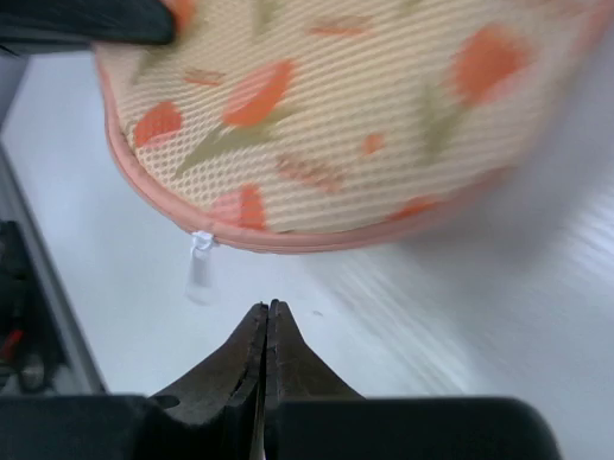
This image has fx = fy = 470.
(1) For the surface at (320,44) and the surface at (101,2), whose distance to the camera is larger?
Solution: the surface at (101,2)
(2) For the surface at (525,196) and the surface at (508,151), whose distance to the camera is larger?
Solution: the surface at (525,196)
(3) For the surface at (67,39) and the surface at (17,324), whose distance to the camera is larger?
Solution: the surface at (17,324)
(4) how far apart the surface at (508,151) and the surface at (17,324)
Solution: about 0.442 meters
(5) What distance is the surface at (146,101) from the camera at?
Solution: about 0.172 meters
(6) Could you tell me how far apart the surface at (67,39) and the surface at (525,196) really are?
Solution: about 0.187 meters
(7) Report the point-to-point distance between the surface at (146,101) and the surface at (101,2).
Solution: about 0.040 meters
